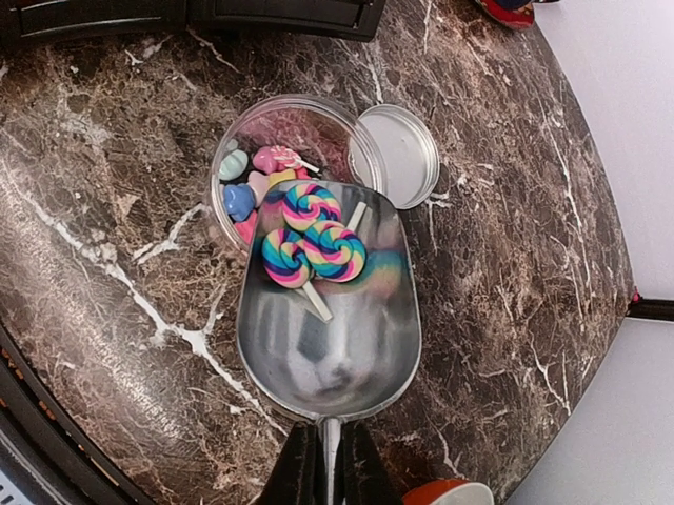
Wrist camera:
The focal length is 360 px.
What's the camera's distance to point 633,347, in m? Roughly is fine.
Approximately 0.49 m
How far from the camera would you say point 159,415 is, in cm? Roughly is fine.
Approximately 21 cm
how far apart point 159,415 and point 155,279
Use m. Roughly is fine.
Approximately 0.10 m
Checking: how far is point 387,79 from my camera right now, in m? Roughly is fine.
Approximately 0.29 m
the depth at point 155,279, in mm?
Approximately 219 mm
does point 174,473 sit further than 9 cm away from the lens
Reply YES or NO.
YES
